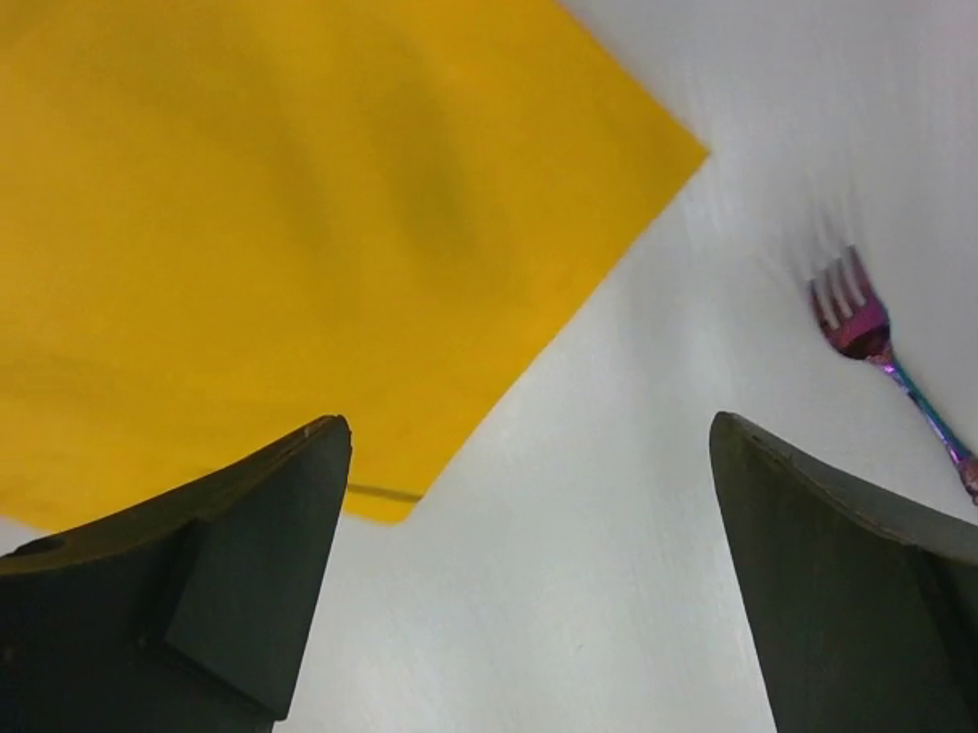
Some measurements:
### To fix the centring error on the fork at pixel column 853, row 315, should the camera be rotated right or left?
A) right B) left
A

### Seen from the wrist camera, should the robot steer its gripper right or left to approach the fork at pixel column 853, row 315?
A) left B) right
B

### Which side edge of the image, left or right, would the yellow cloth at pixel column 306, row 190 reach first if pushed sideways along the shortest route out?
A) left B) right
A

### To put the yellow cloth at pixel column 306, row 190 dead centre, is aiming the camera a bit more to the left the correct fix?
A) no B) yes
B

